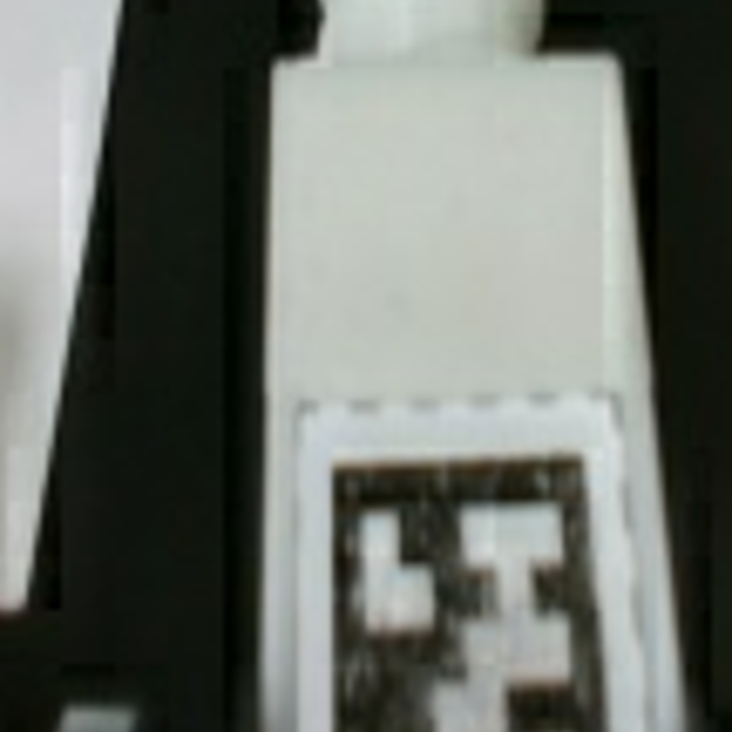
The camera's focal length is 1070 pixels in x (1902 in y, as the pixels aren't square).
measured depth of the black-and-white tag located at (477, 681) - 7.5 cm
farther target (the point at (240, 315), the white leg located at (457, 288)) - the point at (240, 315)
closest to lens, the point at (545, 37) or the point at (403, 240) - the point at (403, 240)
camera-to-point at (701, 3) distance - 13.3 cm
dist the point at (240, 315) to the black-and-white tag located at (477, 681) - 5.0 cm
